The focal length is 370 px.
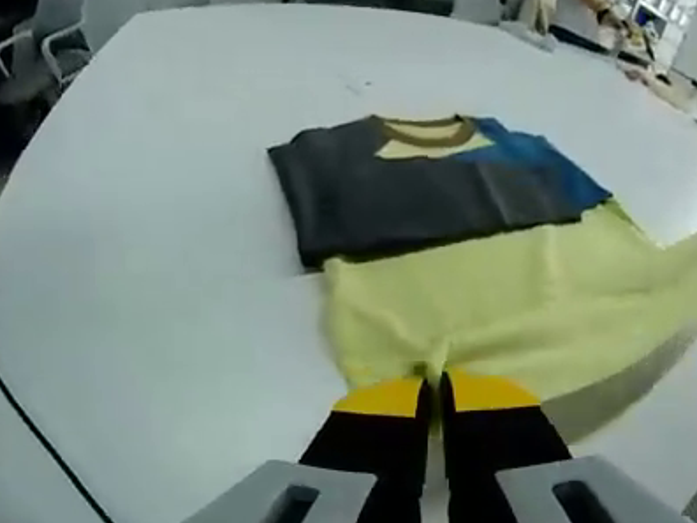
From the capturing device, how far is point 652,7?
2.132 meters

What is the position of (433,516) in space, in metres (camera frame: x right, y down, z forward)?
(0.034, 0.134, 0.157)

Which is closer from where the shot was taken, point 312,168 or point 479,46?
point 312,168

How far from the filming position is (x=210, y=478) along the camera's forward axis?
16.3 centimetres

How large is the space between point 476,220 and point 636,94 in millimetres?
1037

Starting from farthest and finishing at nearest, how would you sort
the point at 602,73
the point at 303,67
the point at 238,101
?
the point at 602,73 → the point at 303,67 → the point at 238,101

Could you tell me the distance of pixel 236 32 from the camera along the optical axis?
617mm

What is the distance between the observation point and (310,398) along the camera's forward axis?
20.1 centimetres

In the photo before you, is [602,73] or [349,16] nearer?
[349,16]

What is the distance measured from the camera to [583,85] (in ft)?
2.343

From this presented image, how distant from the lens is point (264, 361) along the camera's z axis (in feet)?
0.699

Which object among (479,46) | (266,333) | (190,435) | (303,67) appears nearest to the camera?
(190,435)

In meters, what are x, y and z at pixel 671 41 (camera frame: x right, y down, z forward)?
(3.979, -2.723, 2.745)

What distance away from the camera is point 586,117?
0.549m

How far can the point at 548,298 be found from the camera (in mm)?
255

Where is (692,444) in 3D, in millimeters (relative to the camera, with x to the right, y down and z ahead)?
(235, 155, 162)

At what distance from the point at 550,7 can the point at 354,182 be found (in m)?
2.568

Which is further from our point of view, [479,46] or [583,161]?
[479,46]

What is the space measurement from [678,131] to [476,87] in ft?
2.172

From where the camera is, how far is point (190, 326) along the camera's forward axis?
0.726 feet

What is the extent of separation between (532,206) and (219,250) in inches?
11.16

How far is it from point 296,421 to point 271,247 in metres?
0.129

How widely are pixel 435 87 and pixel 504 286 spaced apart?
1.264 ft
